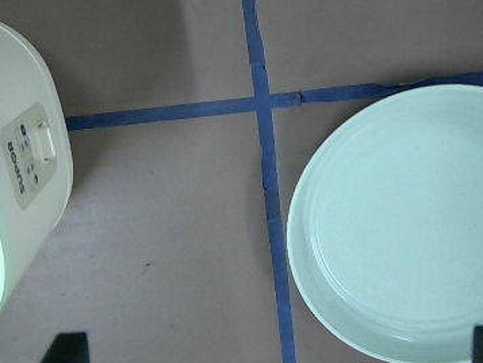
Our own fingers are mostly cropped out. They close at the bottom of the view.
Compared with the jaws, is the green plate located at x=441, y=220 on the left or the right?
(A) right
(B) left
A
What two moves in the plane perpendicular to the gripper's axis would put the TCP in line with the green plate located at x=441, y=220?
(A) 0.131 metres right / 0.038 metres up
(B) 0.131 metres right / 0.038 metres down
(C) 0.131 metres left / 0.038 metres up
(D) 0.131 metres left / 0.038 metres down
B
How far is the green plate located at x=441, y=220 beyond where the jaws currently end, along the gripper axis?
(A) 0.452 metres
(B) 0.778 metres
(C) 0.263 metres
C
